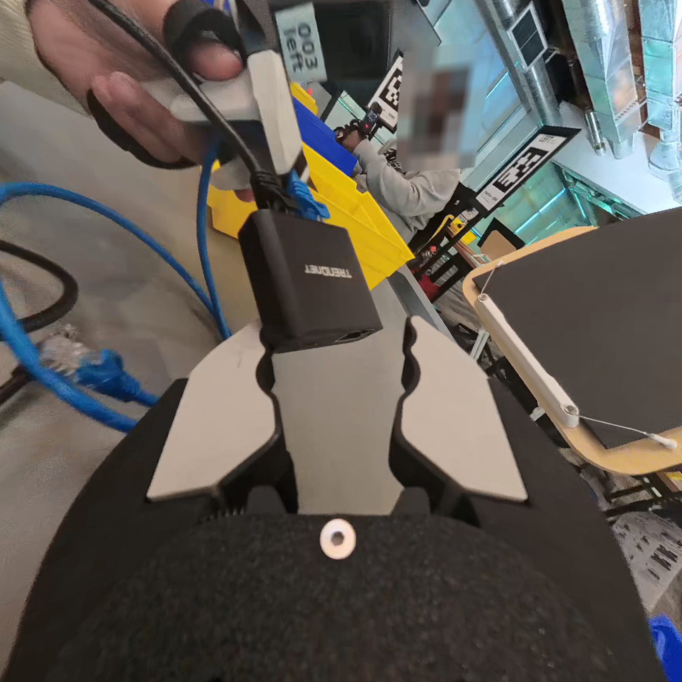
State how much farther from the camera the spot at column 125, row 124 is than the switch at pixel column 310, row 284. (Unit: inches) 2.6
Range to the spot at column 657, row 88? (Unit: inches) 115.2
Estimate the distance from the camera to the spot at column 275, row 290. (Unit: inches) 4.0
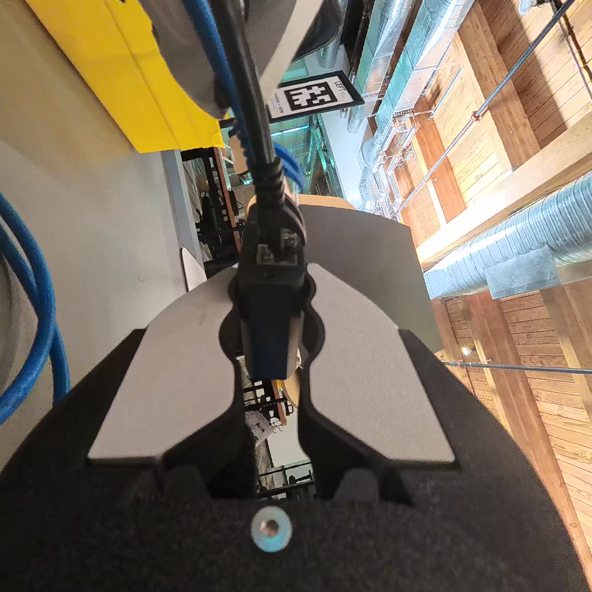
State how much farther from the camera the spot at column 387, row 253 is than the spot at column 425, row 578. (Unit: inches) 24.8
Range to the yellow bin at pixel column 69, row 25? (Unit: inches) 9.2
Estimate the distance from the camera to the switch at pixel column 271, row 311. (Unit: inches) 4.3
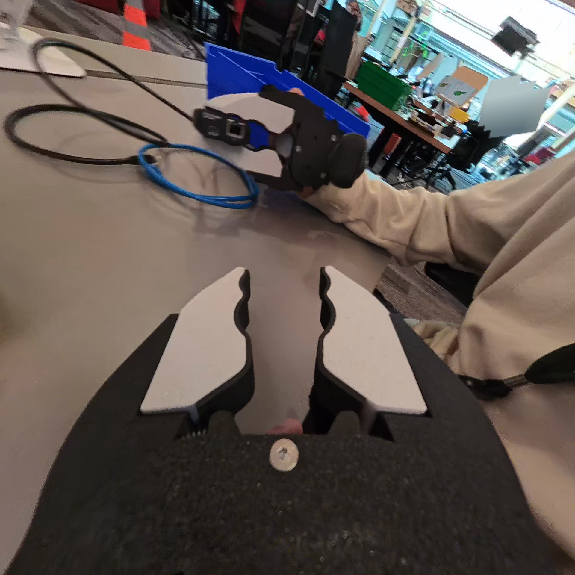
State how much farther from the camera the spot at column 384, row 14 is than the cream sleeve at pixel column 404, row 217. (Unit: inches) 165.7
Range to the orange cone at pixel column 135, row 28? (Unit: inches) 55.0
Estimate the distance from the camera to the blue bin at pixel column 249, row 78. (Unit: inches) 15.9
